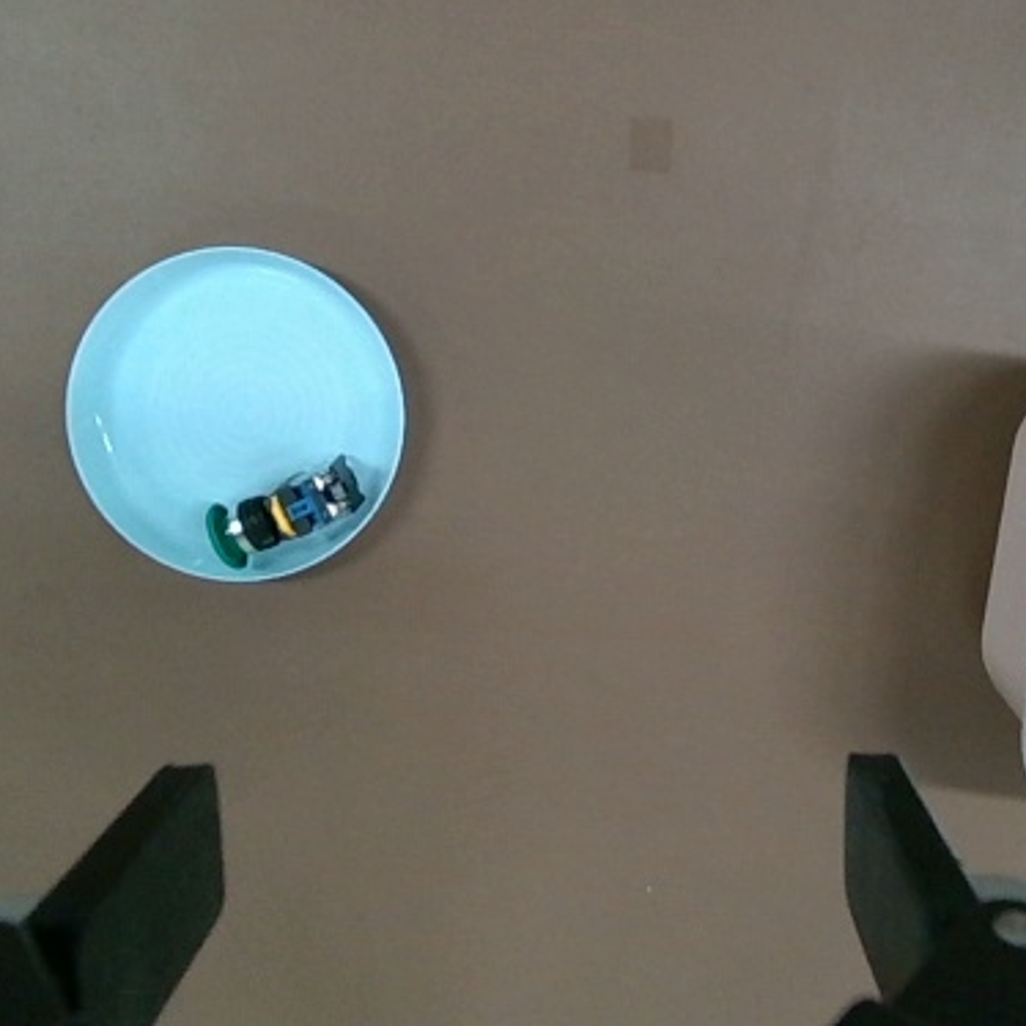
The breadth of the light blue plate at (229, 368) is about 185 mm.
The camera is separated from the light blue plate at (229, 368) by 594 mm.
